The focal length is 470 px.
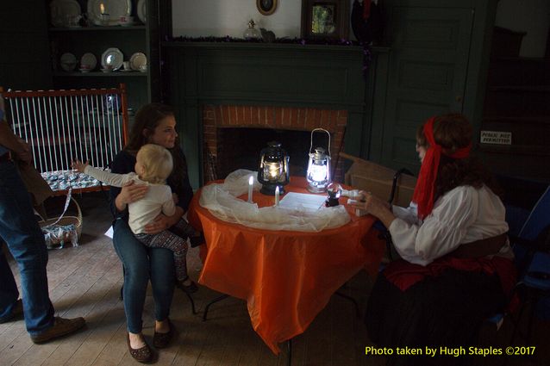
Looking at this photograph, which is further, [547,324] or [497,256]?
[547,324]

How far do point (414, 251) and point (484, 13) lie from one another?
7.28ft

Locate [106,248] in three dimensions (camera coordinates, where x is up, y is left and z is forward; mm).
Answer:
(-448, 1152, 3197)

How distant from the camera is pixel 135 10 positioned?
4.09 metres

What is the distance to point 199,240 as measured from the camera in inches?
87.8

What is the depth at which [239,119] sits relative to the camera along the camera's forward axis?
4.01 meters

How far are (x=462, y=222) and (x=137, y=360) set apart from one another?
58.4 inches

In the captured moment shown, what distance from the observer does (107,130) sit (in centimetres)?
424

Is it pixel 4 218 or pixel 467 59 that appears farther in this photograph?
pixel 467 59

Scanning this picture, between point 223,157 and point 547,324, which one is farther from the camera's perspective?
point 223,157

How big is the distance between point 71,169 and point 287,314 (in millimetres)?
2718

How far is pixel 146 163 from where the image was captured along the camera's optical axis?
1.94 metres

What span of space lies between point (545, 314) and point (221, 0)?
320cm

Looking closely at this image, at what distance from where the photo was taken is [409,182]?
8.87 ft

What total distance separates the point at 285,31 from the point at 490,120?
6.02ft

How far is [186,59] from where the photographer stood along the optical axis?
3.91 metres

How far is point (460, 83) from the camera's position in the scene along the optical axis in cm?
343

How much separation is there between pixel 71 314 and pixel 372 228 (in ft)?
5.20

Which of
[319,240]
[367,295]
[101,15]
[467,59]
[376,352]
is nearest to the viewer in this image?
[319,240]

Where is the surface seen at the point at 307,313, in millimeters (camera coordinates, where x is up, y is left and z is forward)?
(-521, -129, 1872)

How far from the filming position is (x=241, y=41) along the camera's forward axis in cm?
375

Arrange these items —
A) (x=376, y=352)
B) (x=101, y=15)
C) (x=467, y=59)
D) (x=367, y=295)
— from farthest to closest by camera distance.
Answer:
(x=101, y=15) → (x=467, y=59) → (x=367, y=295) → (x=376, y=352)

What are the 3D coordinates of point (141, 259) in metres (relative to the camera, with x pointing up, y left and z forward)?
(-0.33, 0.58, 2.04)
